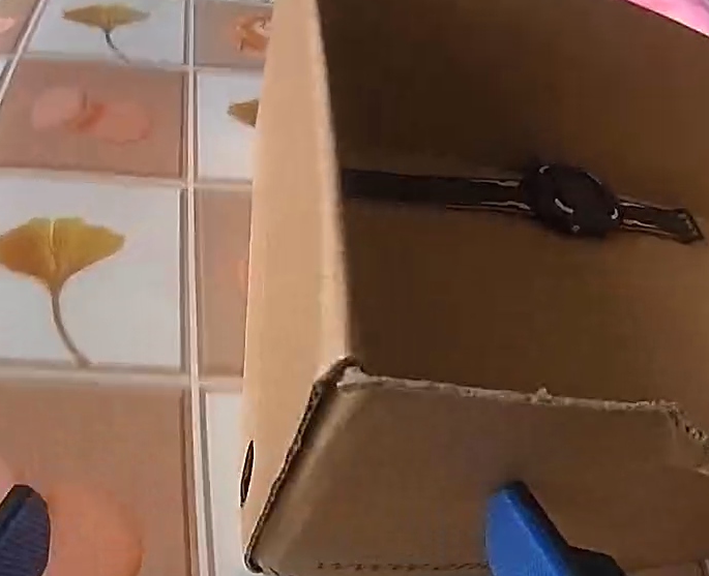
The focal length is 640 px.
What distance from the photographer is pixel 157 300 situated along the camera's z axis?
22.4 cm

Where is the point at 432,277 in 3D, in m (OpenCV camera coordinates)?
(0.032, -0.004, 0.264)

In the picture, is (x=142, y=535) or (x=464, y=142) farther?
(x=464, y=142)

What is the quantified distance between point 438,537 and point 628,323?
18.6 centimetres

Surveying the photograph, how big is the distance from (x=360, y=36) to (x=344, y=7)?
16 mm

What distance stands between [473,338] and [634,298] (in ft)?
0.34

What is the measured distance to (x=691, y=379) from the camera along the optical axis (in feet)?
0.89

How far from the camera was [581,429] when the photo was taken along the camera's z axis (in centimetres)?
10.2

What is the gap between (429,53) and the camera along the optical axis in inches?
10.81

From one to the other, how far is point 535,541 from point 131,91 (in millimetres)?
287

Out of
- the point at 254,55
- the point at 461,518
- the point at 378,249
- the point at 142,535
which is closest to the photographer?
the point at 461,518

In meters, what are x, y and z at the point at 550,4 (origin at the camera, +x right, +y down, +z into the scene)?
(0.091, -0.128, 0.259)

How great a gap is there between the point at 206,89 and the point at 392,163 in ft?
0.35

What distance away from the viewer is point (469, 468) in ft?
0.36

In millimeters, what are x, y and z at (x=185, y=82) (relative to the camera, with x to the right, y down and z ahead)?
(-87, -111, 319)

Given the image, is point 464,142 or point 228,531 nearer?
point 228,531

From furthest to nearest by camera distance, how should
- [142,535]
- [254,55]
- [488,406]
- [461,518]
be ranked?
[254,55] > [142,535] > [461,518] > [488,406]

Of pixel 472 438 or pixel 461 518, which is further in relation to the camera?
pixel 461 518

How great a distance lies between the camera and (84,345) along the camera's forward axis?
0.666 feet

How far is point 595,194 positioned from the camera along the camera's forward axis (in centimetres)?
31.6

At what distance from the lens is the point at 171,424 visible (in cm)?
19.5

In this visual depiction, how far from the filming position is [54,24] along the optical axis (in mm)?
325

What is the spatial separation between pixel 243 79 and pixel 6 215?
15.9 centimetres
